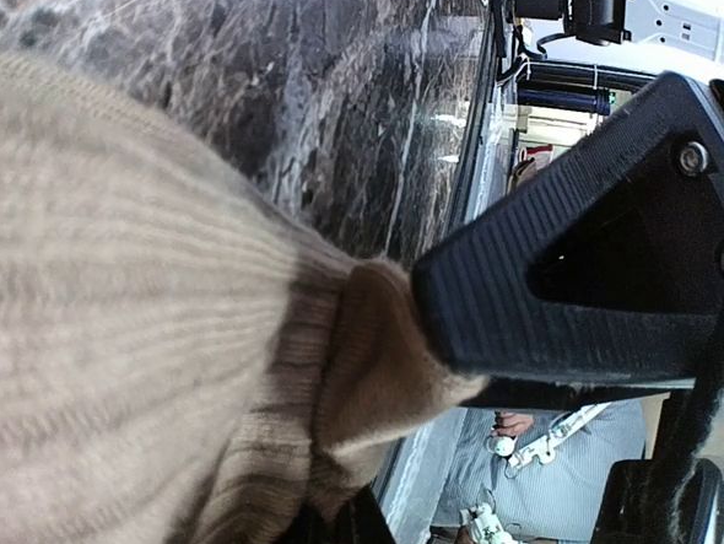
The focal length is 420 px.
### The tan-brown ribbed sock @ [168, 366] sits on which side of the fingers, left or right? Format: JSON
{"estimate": "left"}

